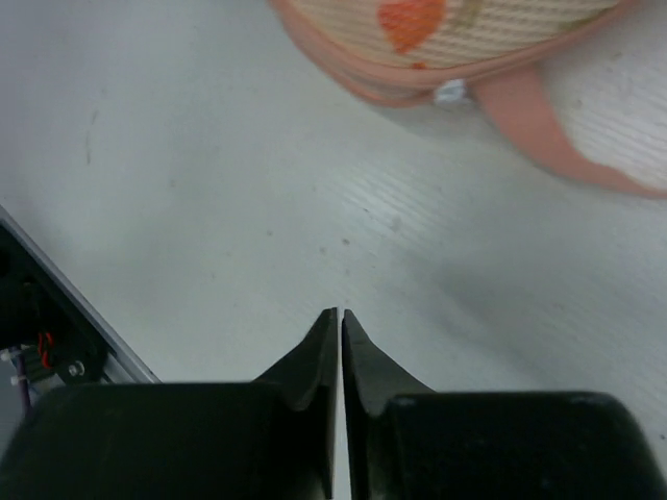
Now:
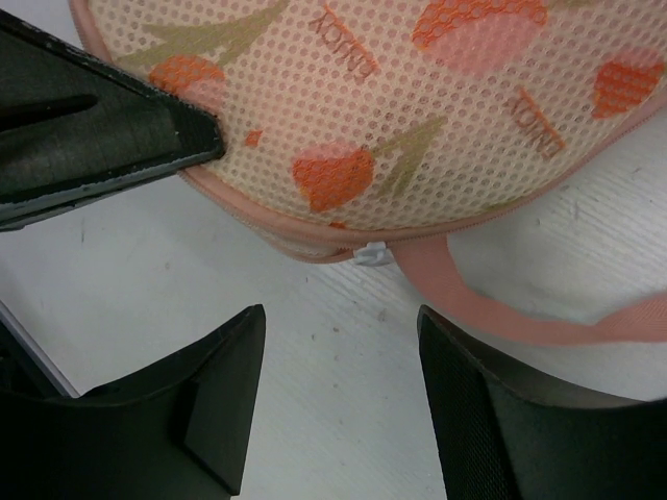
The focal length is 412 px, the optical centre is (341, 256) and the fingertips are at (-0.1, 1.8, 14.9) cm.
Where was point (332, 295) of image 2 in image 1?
[342, 204]
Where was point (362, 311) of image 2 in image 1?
[373, 220]
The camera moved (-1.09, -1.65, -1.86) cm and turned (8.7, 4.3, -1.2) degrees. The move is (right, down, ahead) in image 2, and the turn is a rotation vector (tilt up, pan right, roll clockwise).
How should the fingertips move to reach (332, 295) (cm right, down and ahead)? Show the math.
In image 1: (342, 204)
Lens distortion: small
Without the rotation = (342, 204) rotated by (-8.7, -4.3, 1.2) degrees = (312, 267)
Disparity in y = 267 - 295 = -28 px
Pixels from centre = 267 - 256 = 11 px
Depth = (focal length × move down - pixels from centre × move ahead) / disparity = (412 × (-1.65) - 11 × (-1.86)) / (-28) = (-679.8 - (-20.46)) / (-28) = -659.34 / (-28) = 23.5 cm
Right of the camera = (x - centre x) × depth / focal length = (332 - 341) × 23.5 / 412 = -0.5 cm
Down from the camera = (y - centre y) × depth / focal length = (295 - 256) × 23.5 / 412 = 2.2 cm
From the fingertips = (right, down, depth) - fingertips = (-0.5, 2.2, 23.5) - (-0.1, 1.8, 14.9) = (-0.4, 0.4, 8.6) cm
Would closing now pinch that exact spot? no
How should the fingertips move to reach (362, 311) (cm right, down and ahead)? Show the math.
In image 1: (373, 220)
Lens distortion: small
Without the rotation = (373, 220) rotated by (-8.7, -4.3, 1.2) degrees = (342, 283)
Disparity in y = 283 - 311 = -28 px
Pixels from centre = 283 - 256 = 27 px
Depth = (focal length × move down - pixels from centre × move ahead) / disparity = (412 × (-1.65) - 27 × (-1.86)) / (-28) = (-679.8 - (-50.22)) / (-28) = -629.58 / (-28) = 22.5 cm
Right of the camera = (x - centre x) × depth / focal length = (362 - 341) × 22.5 / 412 = 1.1 cm
Down from the camera = (y - centre y) × depth / focal length = (311 - 256) × 22.5 / 412 = 3.0 cm
From the fingertips = (right, down, depth) - fingertips = (1.1, 3.0, 22.5) - (-0.1, 1.8, 14.9) = (1.2, 1.2, 7.6) cm
Would closing now pinch that exact spot? no
